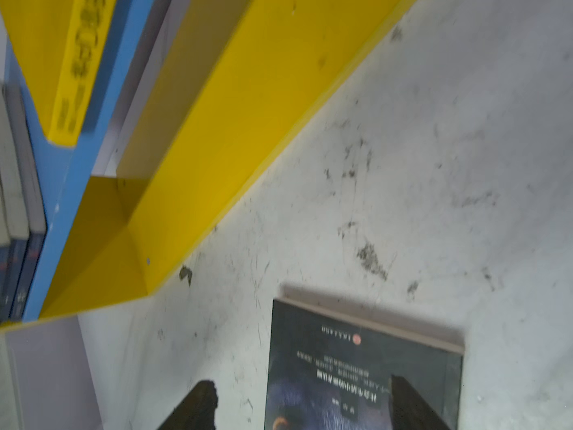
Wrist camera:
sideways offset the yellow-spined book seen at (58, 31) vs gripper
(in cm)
left 9.3

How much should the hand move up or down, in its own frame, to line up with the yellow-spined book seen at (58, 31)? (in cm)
up 10.7

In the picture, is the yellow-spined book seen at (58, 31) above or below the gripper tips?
above

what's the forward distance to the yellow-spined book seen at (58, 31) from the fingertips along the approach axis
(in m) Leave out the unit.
0.070

